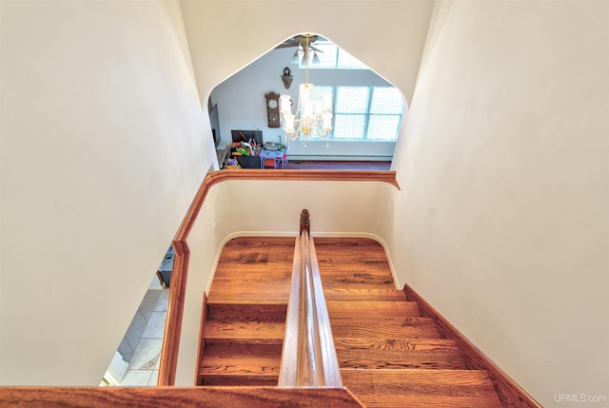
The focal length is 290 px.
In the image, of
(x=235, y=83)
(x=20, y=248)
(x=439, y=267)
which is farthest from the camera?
(x=235, y=83)

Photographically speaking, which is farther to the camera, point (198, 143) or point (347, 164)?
point (347, 164)

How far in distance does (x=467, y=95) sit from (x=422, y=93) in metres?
0.82

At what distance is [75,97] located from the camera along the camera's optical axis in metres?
1.18

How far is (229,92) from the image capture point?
644cm

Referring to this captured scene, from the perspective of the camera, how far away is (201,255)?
110 inches

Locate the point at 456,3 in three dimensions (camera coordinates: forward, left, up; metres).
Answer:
(1.87, -0.97, 1.29)

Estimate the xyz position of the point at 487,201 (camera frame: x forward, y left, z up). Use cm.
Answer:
(147, -92, 1)

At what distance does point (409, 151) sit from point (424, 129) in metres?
0.41

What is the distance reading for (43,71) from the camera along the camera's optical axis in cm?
104

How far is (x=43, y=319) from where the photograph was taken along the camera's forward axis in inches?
40.5

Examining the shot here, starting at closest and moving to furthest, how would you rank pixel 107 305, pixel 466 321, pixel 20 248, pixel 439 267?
pixel 20 248
pixel 107 305
pixel 466 321
pixel 439 267

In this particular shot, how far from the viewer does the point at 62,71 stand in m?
1.12

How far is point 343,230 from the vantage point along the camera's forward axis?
13.5 feet

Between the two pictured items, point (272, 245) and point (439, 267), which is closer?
point (439, 267)

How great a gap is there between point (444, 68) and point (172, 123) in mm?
1960

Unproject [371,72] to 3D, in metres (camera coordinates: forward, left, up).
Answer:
(6.17, -1.42, 2.77)

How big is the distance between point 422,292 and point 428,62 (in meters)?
1.84

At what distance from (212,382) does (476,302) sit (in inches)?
89.4

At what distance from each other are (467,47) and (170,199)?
2115 mm

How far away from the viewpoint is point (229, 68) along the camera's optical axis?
262 centimetres

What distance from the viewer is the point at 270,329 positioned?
2846 mm

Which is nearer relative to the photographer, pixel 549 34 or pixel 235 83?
pixel 549 34
